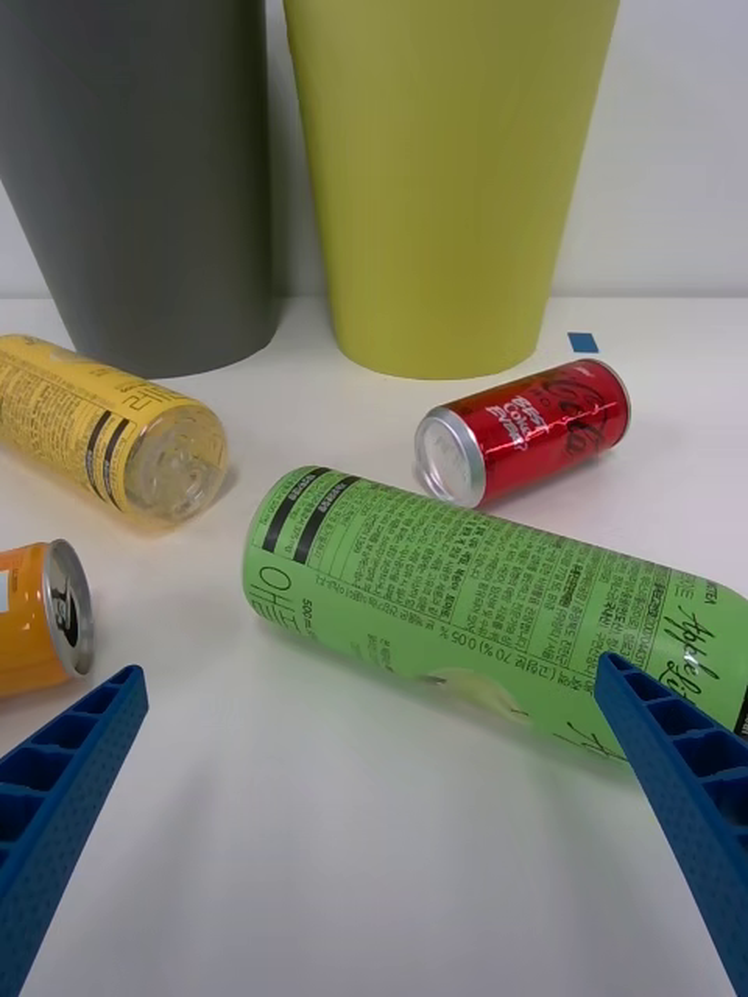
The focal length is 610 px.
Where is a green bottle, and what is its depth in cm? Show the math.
Pixel: (490, 592)
Edge pixels: (472, 699), (524, 525)
Apparent span = √((524 − 472)² + (699 − 525)²) = 182 px
Physical span ≈ 5.8 cm
Depth = focal length × physical span ÷ apparent span = 610 × 5.8 ÷ 182 = 19.4 cm
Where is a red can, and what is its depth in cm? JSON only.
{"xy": [522, 430], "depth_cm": 28.7}
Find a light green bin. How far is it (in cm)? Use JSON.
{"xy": [446, 172], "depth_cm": 33.2}
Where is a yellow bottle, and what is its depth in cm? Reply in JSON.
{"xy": [106, 440], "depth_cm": 26.8}
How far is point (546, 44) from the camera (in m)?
0.296
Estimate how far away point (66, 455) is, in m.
0.286
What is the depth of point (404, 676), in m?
0.206
